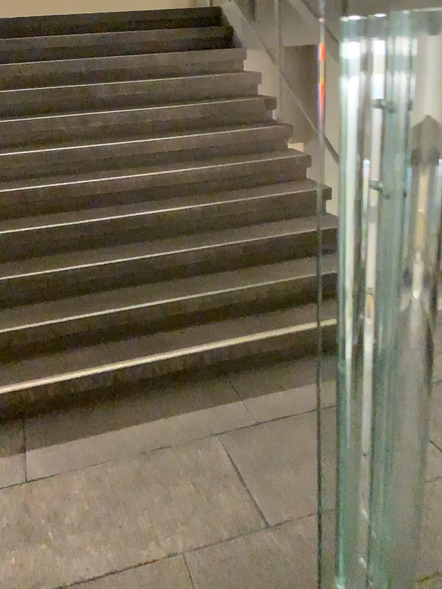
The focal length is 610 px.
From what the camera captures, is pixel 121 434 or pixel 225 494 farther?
pixel 121 434

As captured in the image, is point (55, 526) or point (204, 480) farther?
point (204, 480)

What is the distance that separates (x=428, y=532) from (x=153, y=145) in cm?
287

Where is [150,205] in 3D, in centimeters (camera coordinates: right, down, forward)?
(-42, -53, 363)

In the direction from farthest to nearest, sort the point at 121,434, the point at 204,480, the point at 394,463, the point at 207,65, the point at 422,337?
the point at 207,65, the point at 121,434, the point at 204,480, the point at 394,463, the point at 422,337

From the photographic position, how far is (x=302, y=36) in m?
4.25

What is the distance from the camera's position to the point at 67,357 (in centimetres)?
291

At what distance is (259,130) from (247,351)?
1.88 metres

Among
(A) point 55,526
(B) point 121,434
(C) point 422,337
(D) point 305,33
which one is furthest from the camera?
(D) point 305,33

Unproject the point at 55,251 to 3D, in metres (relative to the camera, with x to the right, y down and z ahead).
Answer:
(-0.91, -0.24, 3.35)

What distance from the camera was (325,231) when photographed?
3.58m

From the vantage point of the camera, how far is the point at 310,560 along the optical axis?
1.94 metres

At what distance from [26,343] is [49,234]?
712mm

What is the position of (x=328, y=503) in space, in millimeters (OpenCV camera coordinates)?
(355, 693, 2031)

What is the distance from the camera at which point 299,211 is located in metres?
3.70

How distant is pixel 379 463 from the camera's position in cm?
109

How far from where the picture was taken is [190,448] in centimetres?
248

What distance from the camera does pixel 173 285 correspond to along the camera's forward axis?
3248 millimetres

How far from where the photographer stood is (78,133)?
3.98 m

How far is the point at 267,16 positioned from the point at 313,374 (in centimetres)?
279

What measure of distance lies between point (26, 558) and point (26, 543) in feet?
0.22

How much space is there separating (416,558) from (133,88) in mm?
3627

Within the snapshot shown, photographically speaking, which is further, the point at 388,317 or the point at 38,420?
the point at 38,420
